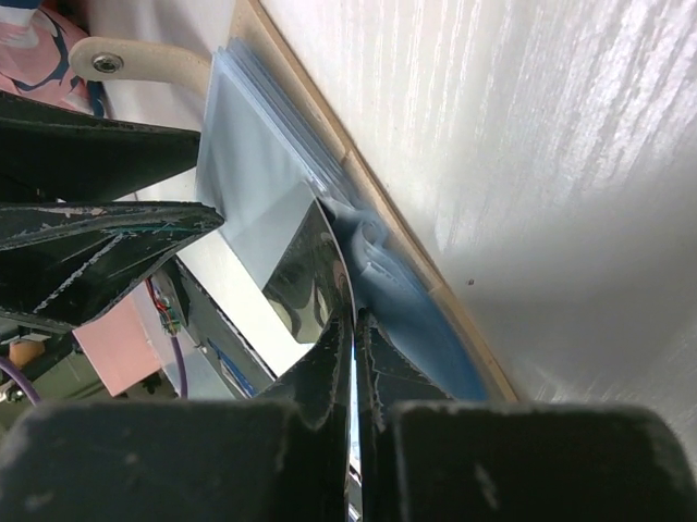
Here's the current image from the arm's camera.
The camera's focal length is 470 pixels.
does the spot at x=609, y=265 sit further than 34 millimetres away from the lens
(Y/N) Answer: Y
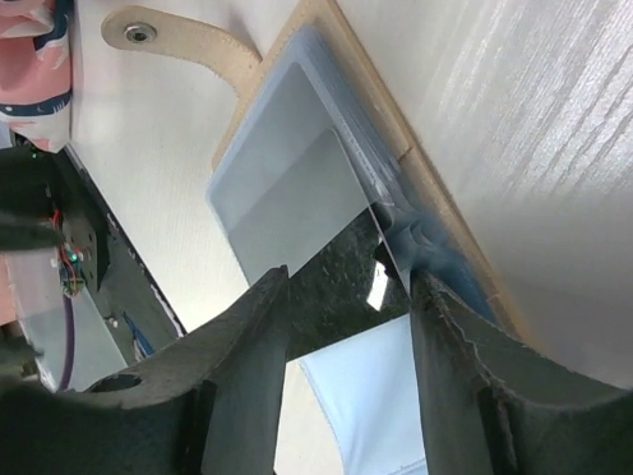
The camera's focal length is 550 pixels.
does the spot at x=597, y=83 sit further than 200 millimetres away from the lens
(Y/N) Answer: N
